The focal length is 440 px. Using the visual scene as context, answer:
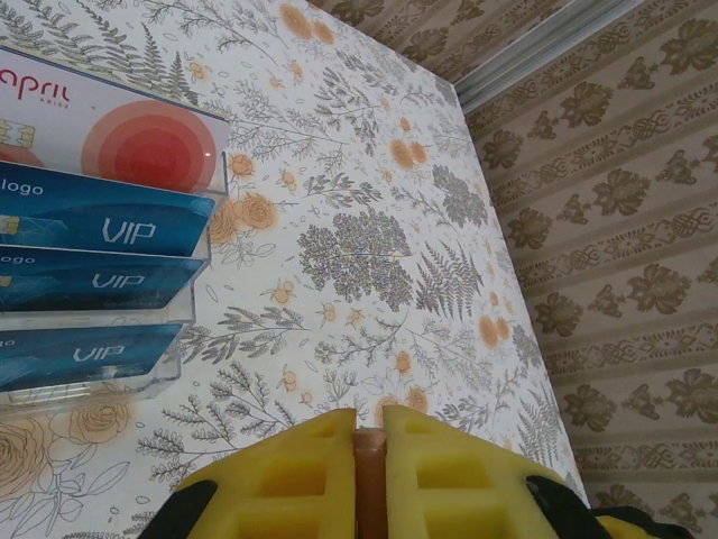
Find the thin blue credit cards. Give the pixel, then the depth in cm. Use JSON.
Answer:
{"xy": [107, 219], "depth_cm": 17.7}

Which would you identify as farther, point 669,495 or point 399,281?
point 669,495

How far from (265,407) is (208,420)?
0.041 metres

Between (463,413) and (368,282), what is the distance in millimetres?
172

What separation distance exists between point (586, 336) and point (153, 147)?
0.632 m

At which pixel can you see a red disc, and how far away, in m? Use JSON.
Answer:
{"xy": [146, 146], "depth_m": 0.179}

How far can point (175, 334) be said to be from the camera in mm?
216

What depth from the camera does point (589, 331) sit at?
0.632 m

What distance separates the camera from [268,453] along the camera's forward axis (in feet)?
0.237

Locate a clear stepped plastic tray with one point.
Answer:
[185, 298]

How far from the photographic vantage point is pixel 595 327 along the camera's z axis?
62.7 cm

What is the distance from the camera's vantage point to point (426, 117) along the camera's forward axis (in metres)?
0.603

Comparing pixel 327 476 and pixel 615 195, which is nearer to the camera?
pixel 327 476

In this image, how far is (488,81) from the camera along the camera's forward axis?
27.75 inches

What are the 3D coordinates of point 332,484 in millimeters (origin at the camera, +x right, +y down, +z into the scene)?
(-4, 31, 63)

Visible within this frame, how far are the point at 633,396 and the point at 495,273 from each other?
25.4 cm

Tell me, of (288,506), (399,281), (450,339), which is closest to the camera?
(288,506)

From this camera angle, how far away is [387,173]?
48.4cm

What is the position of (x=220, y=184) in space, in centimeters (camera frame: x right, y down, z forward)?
(-6.6, -4.0, 20.3)

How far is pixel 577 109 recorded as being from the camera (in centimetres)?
64.3

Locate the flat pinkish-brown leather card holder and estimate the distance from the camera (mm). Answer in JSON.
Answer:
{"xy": [370, 477], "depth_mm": 73}
